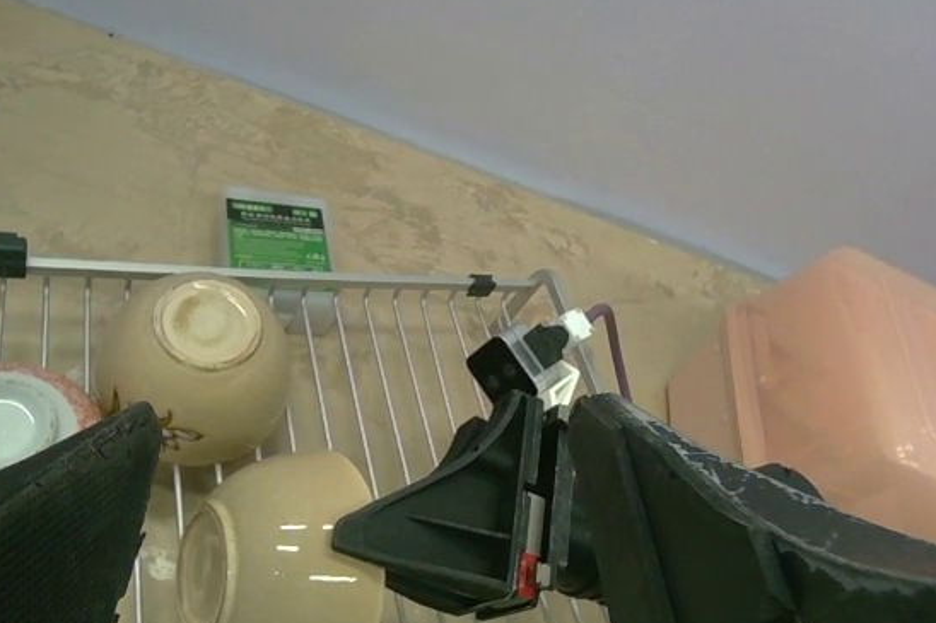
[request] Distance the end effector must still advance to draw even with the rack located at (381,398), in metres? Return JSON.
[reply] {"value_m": 0.227}
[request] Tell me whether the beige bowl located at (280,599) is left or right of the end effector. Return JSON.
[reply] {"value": "left"}
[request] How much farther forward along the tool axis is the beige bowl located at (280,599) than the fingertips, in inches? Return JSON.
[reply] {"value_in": 1.1}
